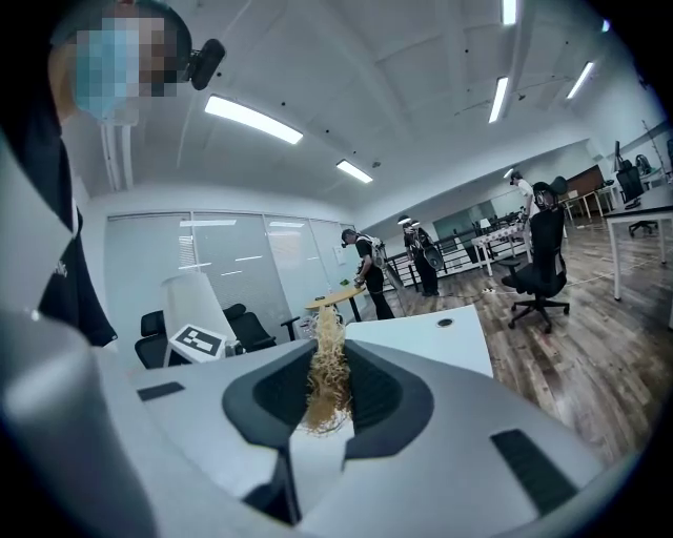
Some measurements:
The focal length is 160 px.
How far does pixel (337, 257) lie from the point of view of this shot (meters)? 3.632 meters.
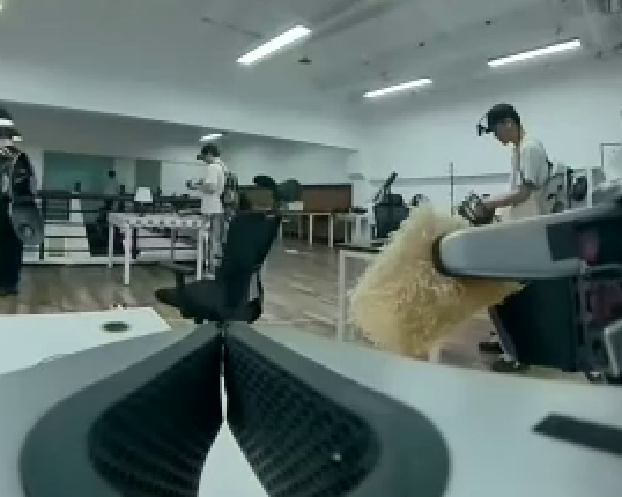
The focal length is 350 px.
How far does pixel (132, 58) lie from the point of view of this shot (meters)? 4.079 meters.
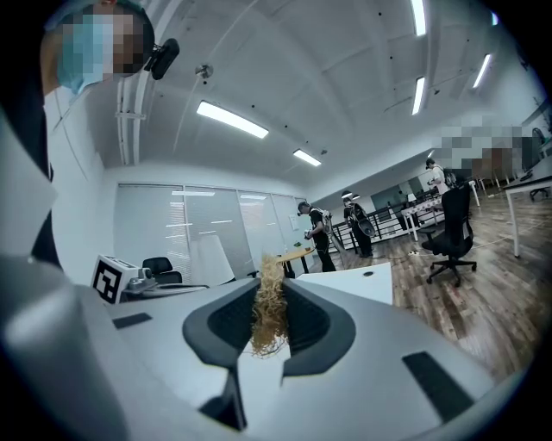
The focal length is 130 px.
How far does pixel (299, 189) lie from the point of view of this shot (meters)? 4.819 meters.
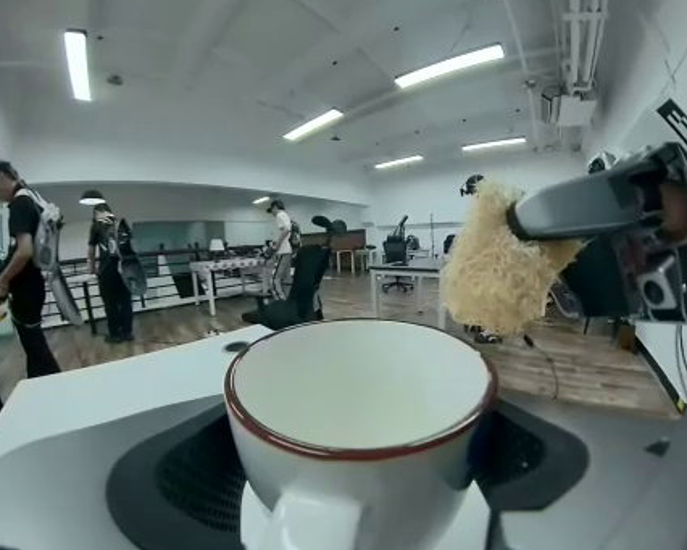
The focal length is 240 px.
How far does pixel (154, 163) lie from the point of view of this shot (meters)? 3.365 meters.
